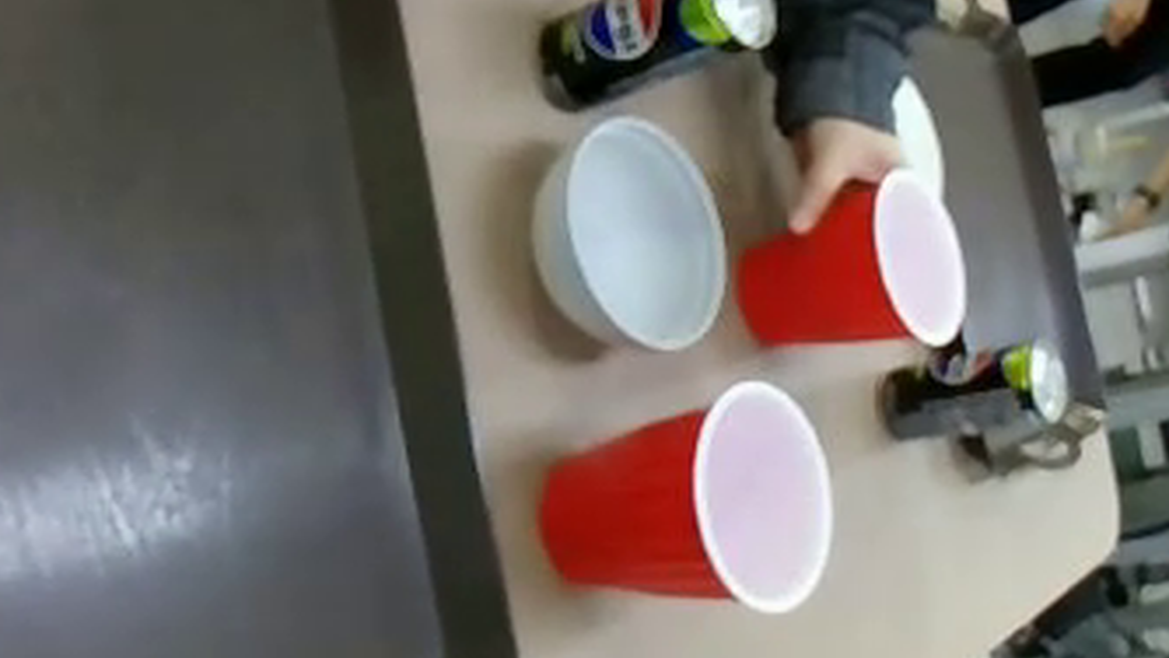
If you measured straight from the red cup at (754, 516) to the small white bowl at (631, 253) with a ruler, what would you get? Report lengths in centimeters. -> A string stretched from the red cup at (754, 516) to the small white bowl at (631, 253) would measure 15.5cm.
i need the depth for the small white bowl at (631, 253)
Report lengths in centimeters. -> Seen from the camera, the small white bowl at (631, 253) lies at a depth of 65.1cm.
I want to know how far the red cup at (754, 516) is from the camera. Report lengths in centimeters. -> From the viewpoint of this photo, the red cup at (754, 516) is 57.6cm away.
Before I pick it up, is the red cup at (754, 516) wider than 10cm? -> no
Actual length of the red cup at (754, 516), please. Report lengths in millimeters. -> Based on the photo, the length of the red cup at (754, 516) is estimated at 126mm.
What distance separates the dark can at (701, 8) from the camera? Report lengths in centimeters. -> The distance from the camera to the dark can at (701, 8) is 57.0cm.
